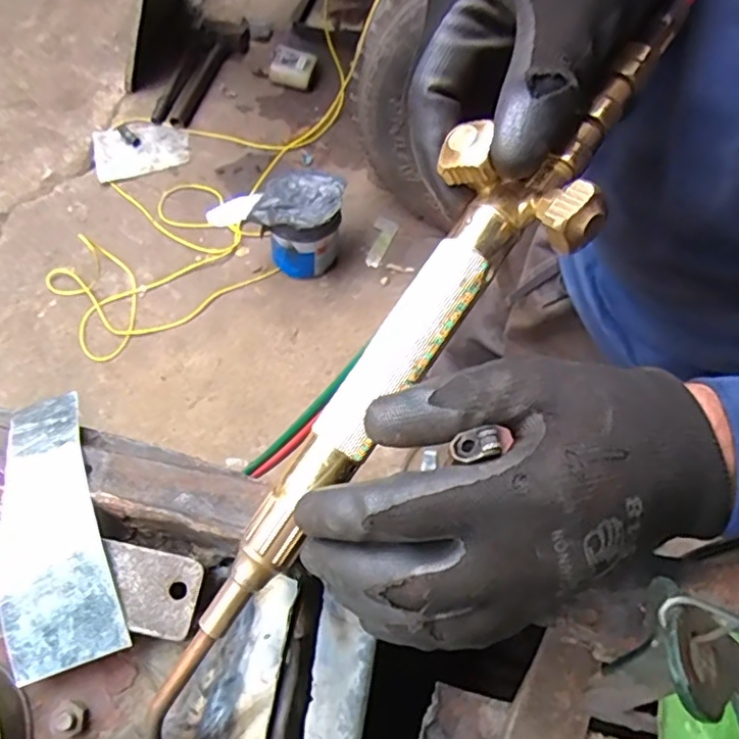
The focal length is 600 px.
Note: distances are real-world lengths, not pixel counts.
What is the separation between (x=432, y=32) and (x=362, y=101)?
1229mm

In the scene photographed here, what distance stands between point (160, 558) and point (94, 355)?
48.08 inches

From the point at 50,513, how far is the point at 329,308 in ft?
4.15

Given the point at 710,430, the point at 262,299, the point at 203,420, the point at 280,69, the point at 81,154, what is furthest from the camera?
the point at 280,69

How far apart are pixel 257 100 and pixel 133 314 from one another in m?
0.89

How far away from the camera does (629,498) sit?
0.23m

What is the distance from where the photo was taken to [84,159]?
67.15 inches

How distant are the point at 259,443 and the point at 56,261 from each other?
732mm

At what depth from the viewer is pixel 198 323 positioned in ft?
4.79

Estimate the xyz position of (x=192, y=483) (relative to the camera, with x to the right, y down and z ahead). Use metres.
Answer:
(-0.088, 0.056, 0.292)

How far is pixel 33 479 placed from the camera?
0.939 ft

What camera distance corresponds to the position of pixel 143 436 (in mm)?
1288

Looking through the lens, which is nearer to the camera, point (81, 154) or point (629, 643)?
point (629, 643)

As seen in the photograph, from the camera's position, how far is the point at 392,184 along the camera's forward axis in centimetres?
155.3

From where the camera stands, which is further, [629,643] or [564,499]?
[629,643]

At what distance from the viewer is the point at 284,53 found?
1.98 m

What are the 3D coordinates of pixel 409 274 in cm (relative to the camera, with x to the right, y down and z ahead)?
(10.3, -25.3, 162.7)

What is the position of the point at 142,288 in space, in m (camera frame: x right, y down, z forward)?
(-0.575, -0.205, 1.484)

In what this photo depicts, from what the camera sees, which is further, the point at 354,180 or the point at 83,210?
the point at 354,180

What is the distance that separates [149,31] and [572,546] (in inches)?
81.25

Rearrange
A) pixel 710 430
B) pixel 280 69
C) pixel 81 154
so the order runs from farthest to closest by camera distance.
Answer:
pixel 280 69, pixel 81 154, pixel 710 430

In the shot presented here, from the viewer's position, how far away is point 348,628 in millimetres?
322

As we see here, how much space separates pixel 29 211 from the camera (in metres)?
1.57
